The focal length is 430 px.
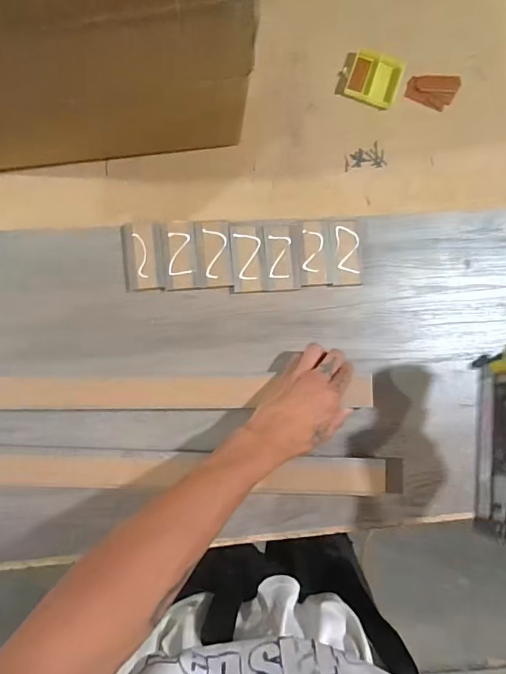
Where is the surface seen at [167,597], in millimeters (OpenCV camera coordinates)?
(-64, 196, 322)

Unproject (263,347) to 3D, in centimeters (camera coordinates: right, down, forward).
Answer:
(1.3, 1.3, 51.3)

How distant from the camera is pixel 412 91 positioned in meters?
0.567

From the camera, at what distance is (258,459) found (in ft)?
1.302

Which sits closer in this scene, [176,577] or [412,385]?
[176,577]

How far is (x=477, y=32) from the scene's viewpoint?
61.1 cm

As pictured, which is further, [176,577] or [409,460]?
[409,460]

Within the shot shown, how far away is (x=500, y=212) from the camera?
54.8cm

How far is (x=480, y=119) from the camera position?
0.566m

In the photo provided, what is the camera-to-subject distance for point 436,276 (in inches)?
20.93

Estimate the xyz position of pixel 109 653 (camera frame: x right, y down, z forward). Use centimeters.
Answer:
(-9.4, 20.9, 28.2)

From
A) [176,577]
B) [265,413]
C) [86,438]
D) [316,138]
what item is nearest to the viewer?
[176,577]

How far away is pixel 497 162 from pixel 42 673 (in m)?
0.692

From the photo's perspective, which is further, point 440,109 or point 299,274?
point 440,109

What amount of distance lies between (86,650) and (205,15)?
18.58 inches

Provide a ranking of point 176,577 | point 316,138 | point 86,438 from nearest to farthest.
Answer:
point 176,577, point 86,438, point 316,138

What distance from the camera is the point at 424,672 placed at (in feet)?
4.539

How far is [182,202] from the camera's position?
1.730ft

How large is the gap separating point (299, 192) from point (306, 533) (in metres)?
0.412

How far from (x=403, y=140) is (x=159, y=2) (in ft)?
1.149

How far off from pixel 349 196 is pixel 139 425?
15.06 inches

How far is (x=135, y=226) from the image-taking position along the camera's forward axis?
19.54 inches

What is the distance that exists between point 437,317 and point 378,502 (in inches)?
9.27
